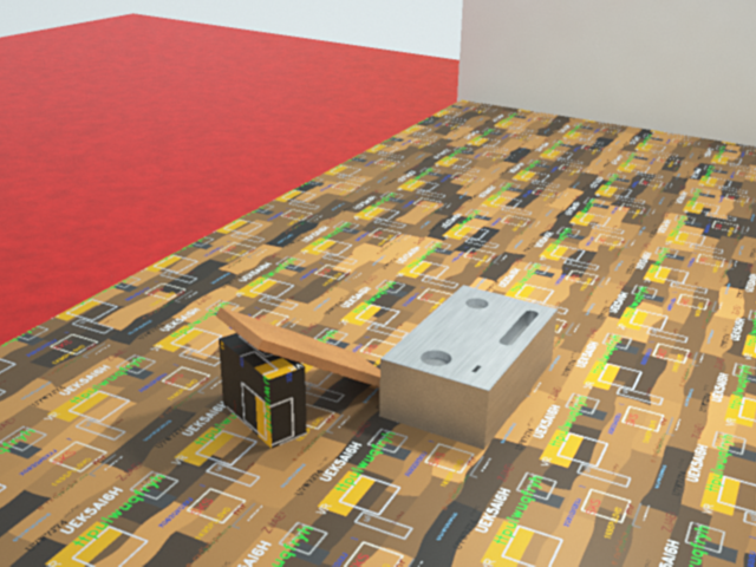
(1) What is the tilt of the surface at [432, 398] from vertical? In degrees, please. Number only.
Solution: 0
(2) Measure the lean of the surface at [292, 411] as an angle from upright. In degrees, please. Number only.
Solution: 0
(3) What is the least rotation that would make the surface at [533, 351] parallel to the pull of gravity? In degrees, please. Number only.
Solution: 0
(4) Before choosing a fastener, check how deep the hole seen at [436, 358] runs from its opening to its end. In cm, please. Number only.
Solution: 1.0
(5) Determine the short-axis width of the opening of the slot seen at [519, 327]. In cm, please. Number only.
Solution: 1.7
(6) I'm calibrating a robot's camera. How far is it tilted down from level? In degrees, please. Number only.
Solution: 26
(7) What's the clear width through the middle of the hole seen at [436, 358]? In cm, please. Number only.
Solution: 3.4
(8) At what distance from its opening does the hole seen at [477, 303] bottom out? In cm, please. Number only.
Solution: 0.9
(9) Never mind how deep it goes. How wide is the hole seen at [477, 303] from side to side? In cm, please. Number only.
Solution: 2.8
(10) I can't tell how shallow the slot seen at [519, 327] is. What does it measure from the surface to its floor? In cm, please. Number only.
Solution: 2.0
